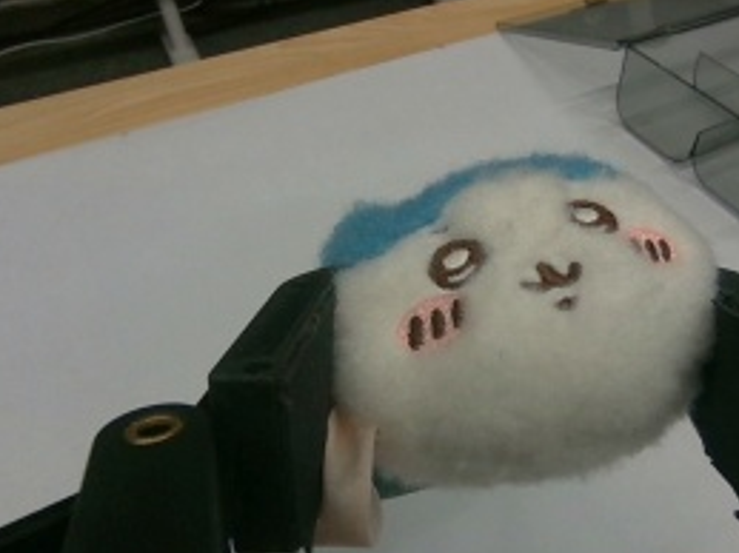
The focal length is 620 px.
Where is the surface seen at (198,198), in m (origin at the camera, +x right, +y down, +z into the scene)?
(-0.083, -0.038, 0.319)

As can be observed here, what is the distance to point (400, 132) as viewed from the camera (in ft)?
1.134

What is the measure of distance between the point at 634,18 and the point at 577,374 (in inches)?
16.61

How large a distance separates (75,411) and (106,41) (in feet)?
5.878

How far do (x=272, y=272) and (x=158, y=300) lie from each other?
48mm

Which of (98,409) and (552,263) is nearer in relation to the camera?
(552,263)

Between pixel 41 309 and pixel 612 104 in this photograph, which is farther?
pixel 612 104

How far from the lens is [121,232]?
1.001 ft

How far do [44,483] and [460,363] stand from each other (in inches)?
7.94

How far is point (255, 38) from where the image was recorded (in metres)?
1.721

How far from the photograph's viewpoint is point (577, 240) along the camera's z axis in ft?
0.242

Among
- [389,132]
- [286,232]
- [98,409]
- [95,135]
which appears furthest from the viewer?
[95,135]

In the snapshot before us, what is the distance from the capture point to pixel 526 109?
353 mm

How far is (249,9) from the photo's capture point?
72.13 inches

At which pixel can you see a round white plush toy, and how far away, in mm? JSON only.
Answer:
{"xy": [523, 326], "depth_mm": 69}

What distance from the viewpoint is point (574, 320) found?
0.228 ft

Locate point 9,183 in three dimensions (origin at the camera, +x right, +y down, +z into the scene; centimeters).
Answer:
(-17.7, -4.6, 33.6)

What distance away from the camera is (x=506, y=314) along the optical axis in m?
0.070
